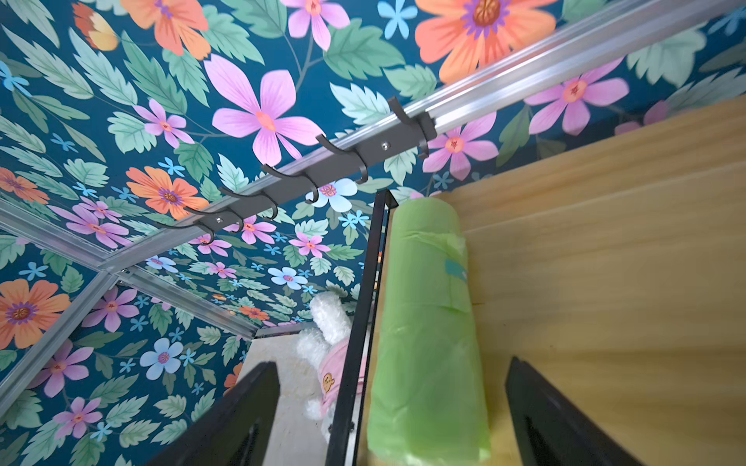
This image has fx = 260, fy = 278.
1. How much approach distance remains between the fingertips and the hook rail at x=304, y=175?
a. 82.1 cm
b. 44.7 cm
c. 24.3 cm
c
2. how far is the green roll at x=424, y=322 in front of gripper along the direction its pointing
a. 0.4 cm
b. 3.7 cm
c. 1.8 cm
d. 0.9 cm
b
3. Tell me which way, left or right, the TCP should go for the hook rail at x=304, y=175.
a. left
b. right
a
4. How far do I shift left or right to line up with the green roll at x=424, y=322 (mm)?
15 mm to the right
